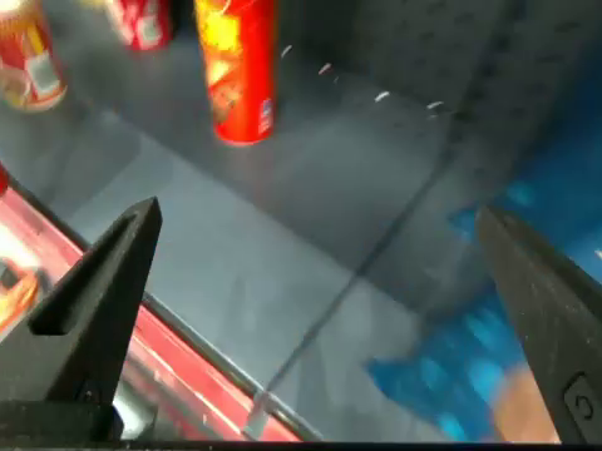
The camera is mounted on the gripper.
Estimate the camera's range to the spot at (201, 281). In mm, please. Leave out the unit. 339
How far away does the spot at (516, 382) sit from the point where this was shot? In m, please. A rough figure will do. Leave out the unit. 0.22
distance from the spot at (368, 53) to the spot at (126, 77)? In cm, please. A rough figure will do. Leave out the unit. 28
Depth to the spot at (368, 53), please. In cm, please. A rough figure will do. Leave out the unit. 42
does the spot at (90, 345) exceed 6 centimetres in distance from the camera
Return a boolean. true
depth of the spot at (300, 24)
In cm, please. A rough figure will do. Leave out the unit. 45
